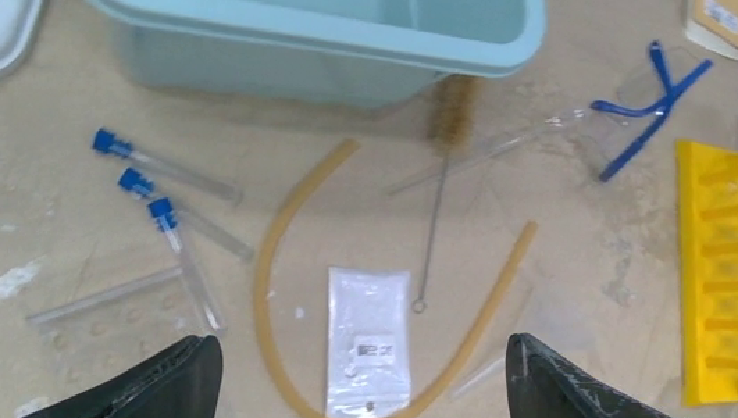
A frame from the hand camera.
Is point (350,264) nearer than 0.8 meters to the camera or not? yes
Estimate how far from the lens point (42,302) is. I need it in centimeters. 31.8
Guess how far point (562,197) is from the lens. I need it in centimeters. 47.1
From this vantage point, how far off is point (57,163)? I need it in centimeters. 33.3
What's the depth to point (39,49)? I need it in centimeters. 33.9
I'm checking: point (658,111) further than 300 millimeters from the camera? yes
